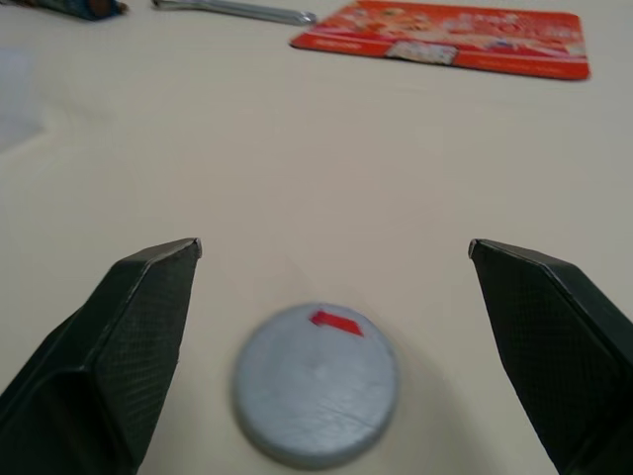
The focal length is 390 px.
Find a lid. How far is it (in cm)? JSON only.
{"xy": [316, 384], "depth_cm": 11.5}
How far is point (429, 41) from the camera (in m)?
0.437
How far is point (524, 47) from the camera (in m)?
0.427
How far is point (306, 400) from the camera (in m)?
0.113
